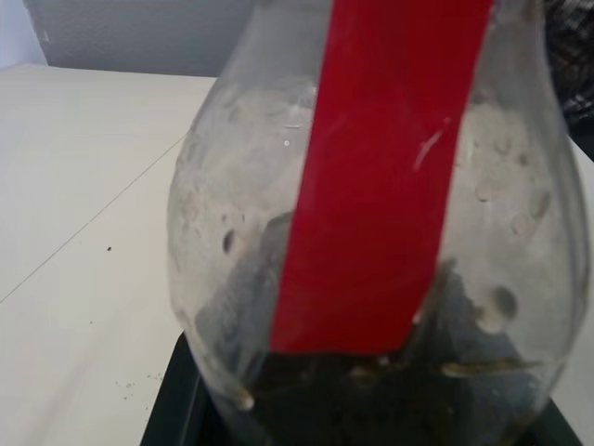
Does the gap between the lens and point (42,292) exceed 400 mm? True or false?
false
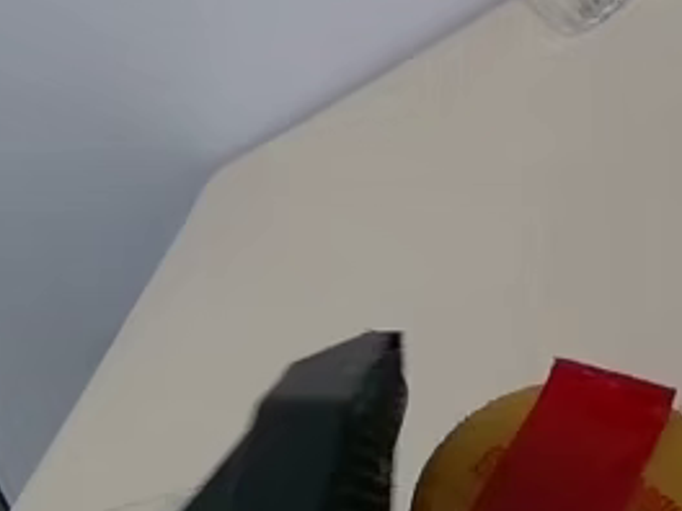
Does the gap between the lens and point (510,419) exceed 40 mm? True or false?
true
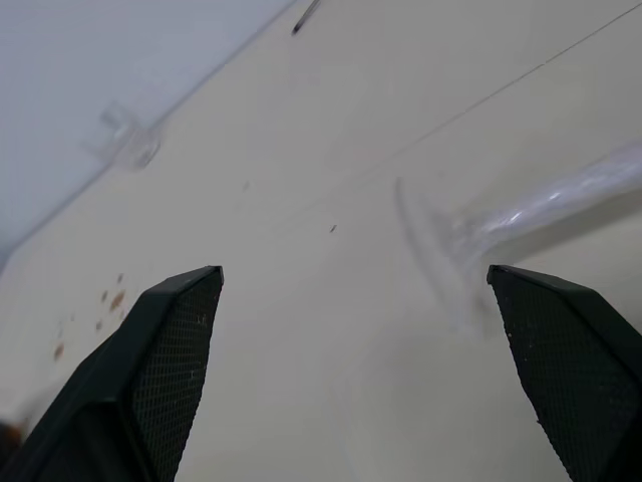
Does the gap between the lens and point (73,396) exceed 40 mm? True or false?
true
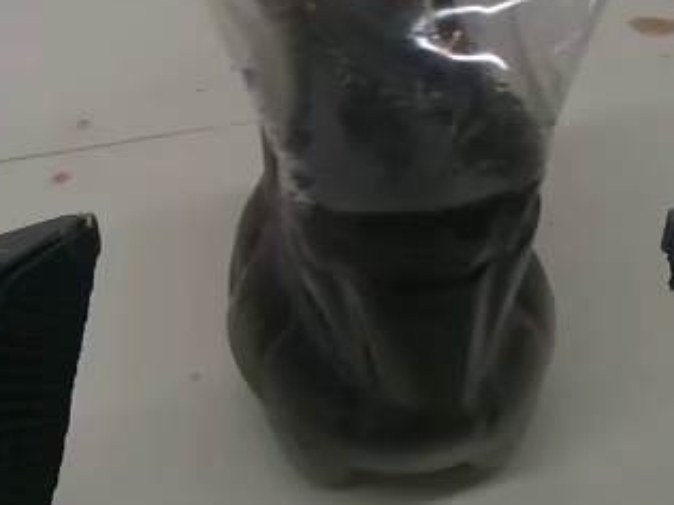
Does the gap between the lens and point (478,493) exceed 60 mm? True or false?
true
